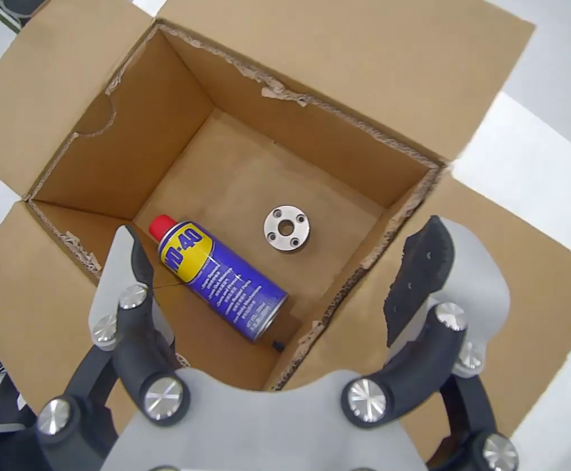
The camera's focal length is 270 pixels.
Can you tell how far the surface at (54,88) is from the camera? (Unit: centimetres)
24.5

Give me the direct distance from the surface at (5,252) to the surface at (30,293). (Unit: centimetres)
5.6

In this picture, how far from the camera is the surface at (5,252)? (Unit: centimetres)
24.0

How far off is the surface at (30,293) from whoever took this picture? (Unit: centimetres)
22.9

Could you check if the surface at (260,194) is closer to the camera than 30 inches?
Yes.

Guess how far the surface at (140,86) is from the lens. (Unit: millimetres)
275

